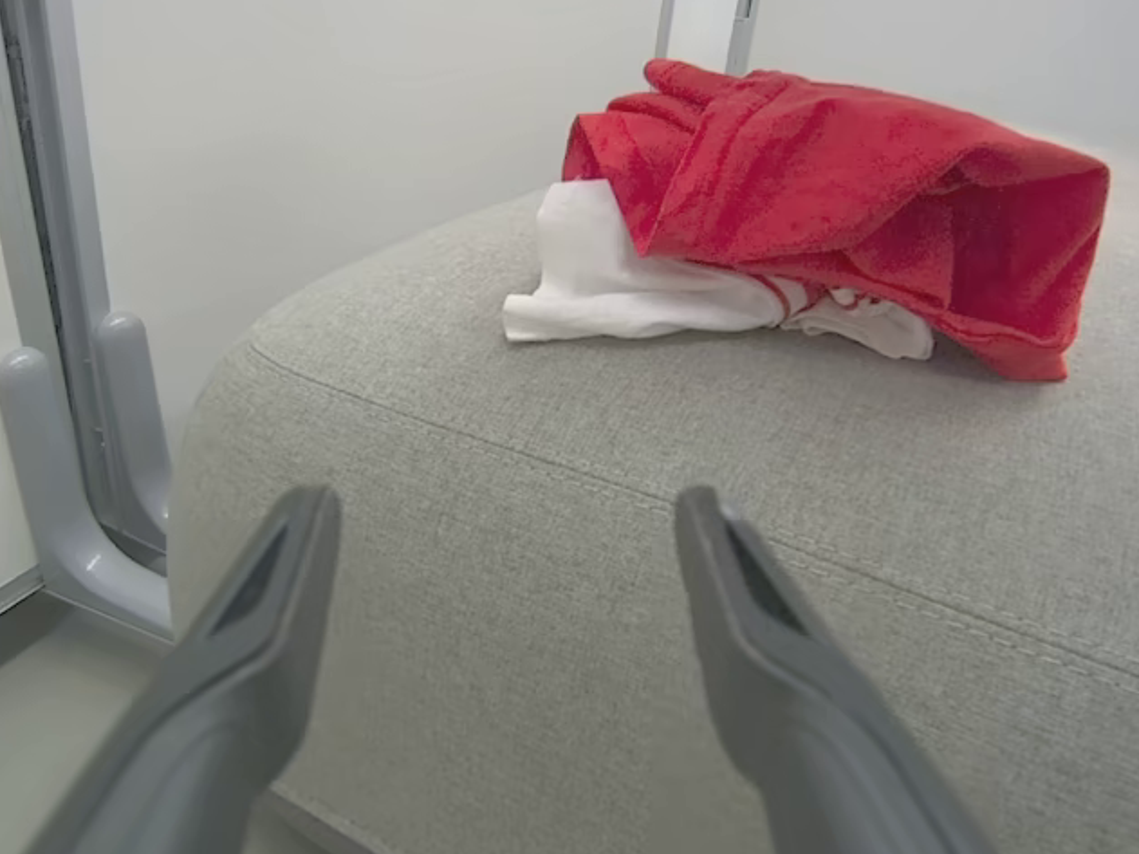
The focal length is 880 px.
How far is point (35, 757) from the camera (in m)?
0.58
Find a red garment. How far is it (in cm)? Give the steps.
Location: (836, 185)
Opposite edges: (808, 282), (873, 91)
Size in pixels = √((873 − 808)² + (282 − 91)²) = 202 px
True size ≈ 6.7 cm
Distance from the camera = focal length × true size / size in pixels = 880 × 6.7 / 202 = 29.2 cm
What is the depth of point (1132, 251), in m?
0.48
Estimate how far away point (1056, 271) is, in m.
0.31
